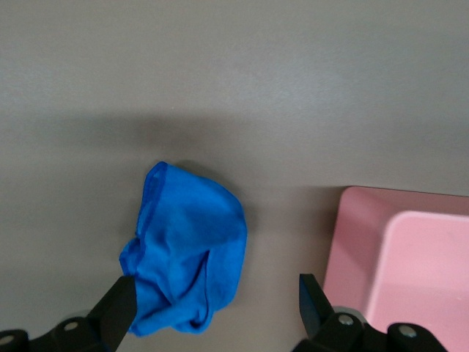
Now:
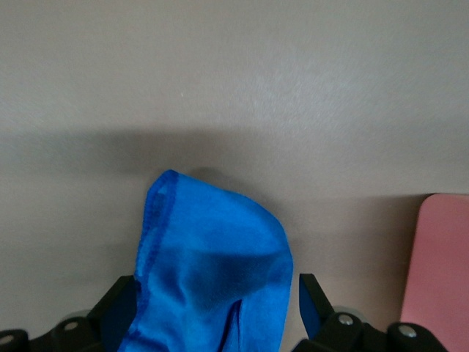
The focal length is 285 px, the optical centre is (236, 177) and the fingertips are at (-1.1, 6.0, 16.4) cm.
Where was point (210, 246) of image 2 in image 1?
[188, 215]
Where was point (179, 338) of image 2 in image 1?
[165, 277]
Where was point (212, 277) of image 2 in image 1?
[188, 236]
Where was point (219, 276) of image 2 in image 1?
[193, 235]
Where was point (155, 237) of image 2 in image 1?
[151, 207]
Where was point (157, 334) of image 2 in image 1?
[150, 274]
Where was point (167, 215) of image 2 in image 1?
[159, 192]
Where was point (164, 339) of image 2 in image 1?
[154, 277]
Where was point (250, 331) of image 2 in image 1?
[216, 277]
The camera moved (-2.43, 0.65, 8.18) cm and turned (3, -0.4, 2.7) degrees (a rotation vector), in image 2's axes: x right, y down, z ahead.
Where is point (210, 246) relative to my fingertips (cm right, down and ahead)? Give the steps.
Match in image 1: (188, 215)
Lens distortion: small
Corrected for the turn = (188, 215) rotated by (-3, 0.4, -2.7) degrees = (192, 232)
Shift in x = 192 - 210 = -18 px
Pixels from centre = 192 - 236 = -44 px
Depth = (focal length * move right - pixels from centre * move ahead) / shift = (285 * (-2.43) - (-44) * 8.18) / (-18) = (-692.55 - (-359.92)) / (-18) = -332.63 / (-18) = 18.5 cm
Right of the camera = (x - centre x) * depth / focal length = (210 - 236) * 18.5 / 285 = -1.7 cm
Down from the camera = (y - centre y) * depth / focal length = (246 - 177) * 18.5 / 285 = 4.5 cm
Offset = (right, down, depth) - fingertips = (-1.7, 4.5, 18.5) - (-1.1, 6.0, 16.4) = (-0.6, -1.5, 2.1) cm
Is that point where the fingertips would close? no
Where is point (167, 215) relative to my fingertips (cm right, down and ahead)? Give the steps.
Match in image 1: (159, 192)
Lens distortion: small
Corrected for the turn = (159, 192) rotated by (-3, 0.4, -2.7) degrees = (162, 211)
Shift in x = 162 - 167 = -5 px, too small to triangulate
Depth ~ 17.9 cm
Right of the camera = (x - centre x) * depth / focal length = (167 - 236) * 17.9 / 285 = -4.3 cm
Down from the camera = (y - centre y) * depth / focal length = (215 - 177) * 17.9 / 285 = 2.4 cm
Offset = (right, down, depth) - fingertips = (-4.3, 2.4, 17.9) - (-1.1, 6.0, 16.4) = (-3.2, -3.6, 1.5) cm
Is that point where the fingertips would close? no
